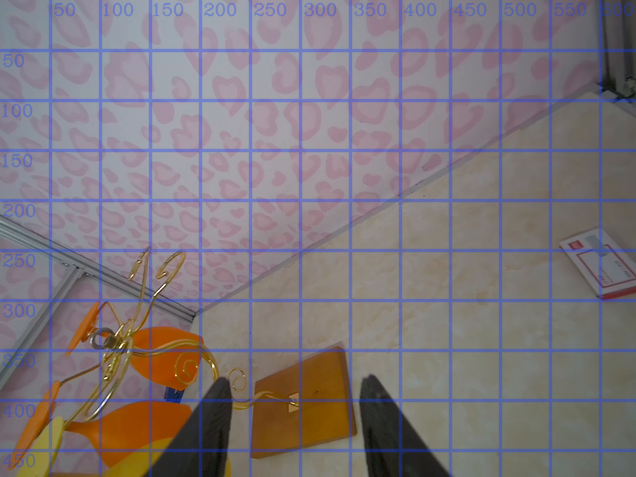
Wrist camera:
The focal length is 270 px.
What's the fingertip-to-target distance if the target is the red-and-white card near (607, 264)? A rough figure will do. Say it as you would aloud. Thirty-nine centimetres.
